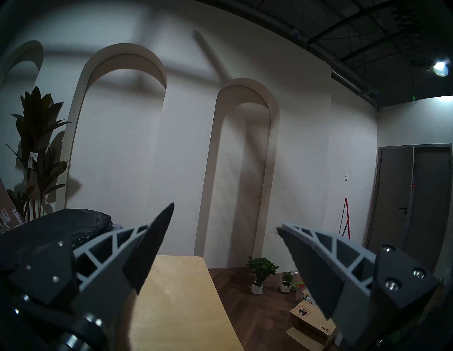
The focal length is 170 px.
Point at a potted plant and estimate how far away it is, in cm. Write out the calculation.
Position in the image: (285, 288)
Opposite edges: (284, 293), (289, 271)
Size in pixels = √((289 - 284)² + (293 - 271)²) = 23 px
True size ≈ 21.5 cm
Depth = focal length · true size / size in pixels = 170 · 21.5 / 23 = 158.9 cm
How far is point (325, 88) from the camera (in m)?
2.230
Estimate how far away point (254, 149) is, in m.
2.066
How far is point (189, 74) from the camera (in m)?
1.599
